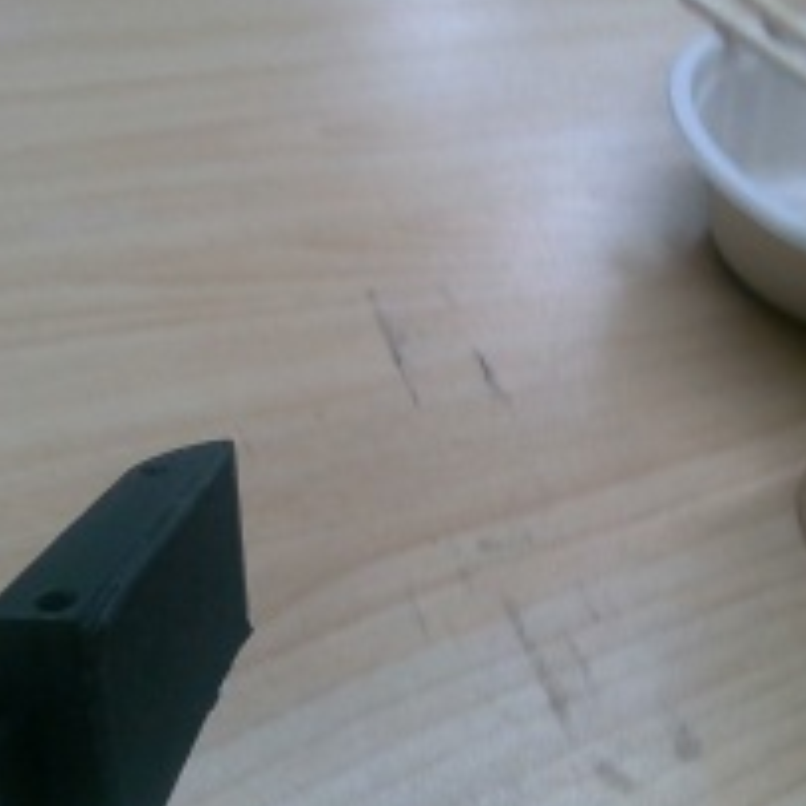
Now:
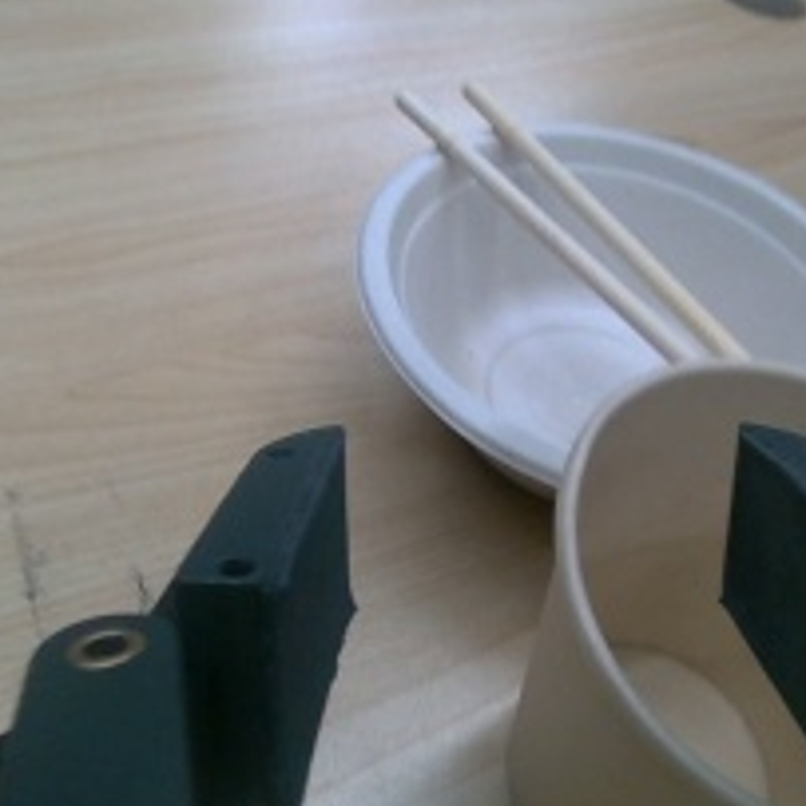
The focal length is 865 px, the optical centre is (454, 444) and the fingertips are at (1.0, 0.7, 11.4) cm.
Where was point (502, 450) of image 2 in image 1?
out of view
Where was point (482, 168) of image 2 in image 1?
[764, 45]
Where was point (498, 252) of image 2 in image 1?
[757, 130]
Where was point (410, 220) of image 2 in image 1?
[700, 83]
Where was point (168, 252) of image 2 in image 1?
[462, 129]
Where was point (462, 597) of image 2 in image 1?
[743, 393]
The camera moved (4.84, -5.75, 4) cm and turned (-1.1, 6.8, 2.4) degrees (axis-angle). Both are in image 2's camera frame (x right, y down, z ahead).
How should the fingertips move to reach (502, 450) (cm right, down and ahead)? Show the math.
In image 1: out of view, so can't triangulate
Depth ≈ 17.6 cm
Right of the camera = (x − centre x) × depth ÷ focal length = (502 − 454) × 17.6 ÷ 865 = 1.0 cm
Down from the camera = (y − centre y) × depth ÷ focal length = (450 − 444) × 17.6 ÷ 865 = 0.1 cm
From the fingertips = (right, down, depth) − fingertips = (1.0, 0.1, 17.6) − (1.0, 0.7, 11.4) = (0.0, -0.6, 6.2) cm
Is that point where the fingertips would close? no
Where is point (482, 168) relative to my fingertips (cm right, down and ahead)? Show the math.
In image 1: (764, 45)
Lens distortion: small
Corrected for the turn = (764, 45) rotated by (1.1, -6.8, -2.4) degrees = (638, 28)
Parallax in x = 638 − 482 = 156 px
Pixels from centre = 638 − 454 = 184 px
Depth = (focal length × move right − pixels from centre × move ahead) ÷ parallax = (865 × 4.84 − 184 × 4) ÷ 156 = (4186.6 − 736) ÷ 156 = 3450.6 ÷ 156 = 22.1 cm
Right of the camera = (x − centre x) × depth ÷ focal length = (482 − 454) × 22.1 ÷ 865 = 0.7 cm
Down from the camera = (y − centre y) × depth ÷ focal length = (168 − 444) × 22.1 ÷ 865 = -7.1 cm
From the fingertips = (right, down, depth) − fingertips = (0.7, -7.1, 22.1) − (1.0, 0.7, 11.4) = (-0.3, -7.8, 10.7) cm
Is that point where the fingertips would close? no
